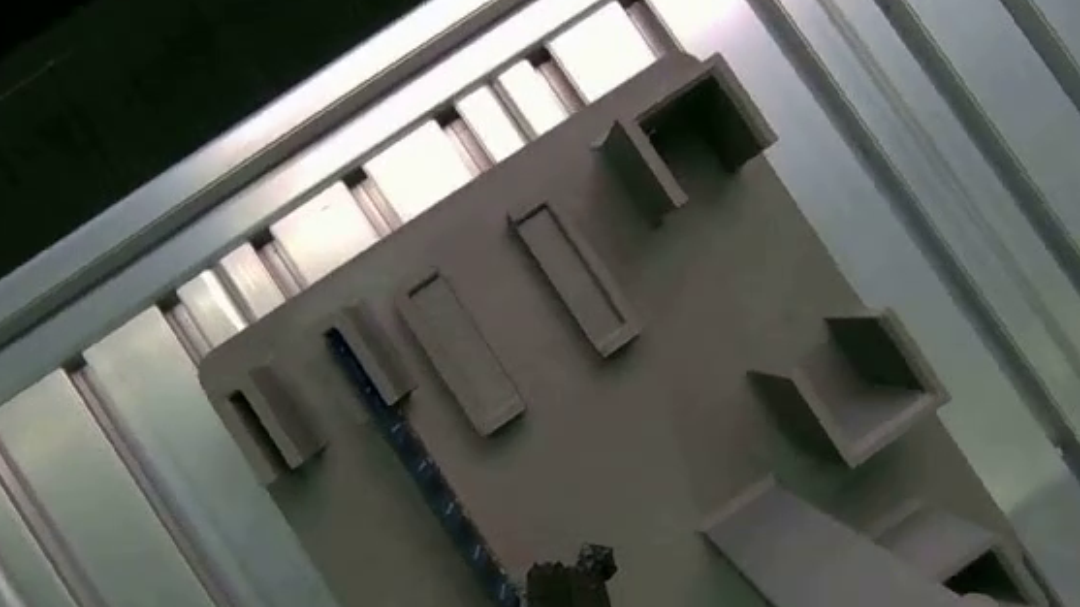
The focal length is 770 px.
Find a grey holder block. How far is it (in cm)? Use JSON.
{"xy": [863, 386], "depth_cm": 25.9}
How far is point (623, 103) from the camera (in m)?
0.270
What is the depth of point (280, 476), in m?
0.262
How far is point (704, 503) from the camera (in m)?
0.263
